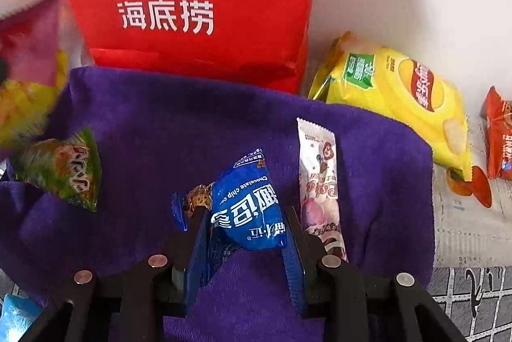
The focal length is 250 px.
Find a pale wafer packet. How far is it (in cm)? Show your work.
Pixel: (319, 181)
Endpoints: (299, 191), (337, 188)
Size in the image = sqrt((337 - 299)**2 + (191 - 188)**2) = 38 px
Actual size ~ 2.5 cm
Distance = focal length * actual size / size in the image = 250 * 2.5 / 38 = 16.4 cm
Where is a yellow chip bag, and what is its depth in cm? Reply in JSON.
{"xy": [399, 100], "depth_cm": 18.8}
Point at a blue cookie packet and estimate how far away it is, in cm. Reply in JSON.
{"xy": [242, 206], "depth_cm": 10.7}
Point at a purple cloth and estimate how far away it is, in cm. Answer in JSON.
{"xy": [166, 136], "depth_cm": 20.5}
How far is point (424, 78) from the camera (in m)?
0.200
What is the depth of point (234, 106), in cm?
20.1
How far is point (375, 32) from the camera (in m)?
0.234
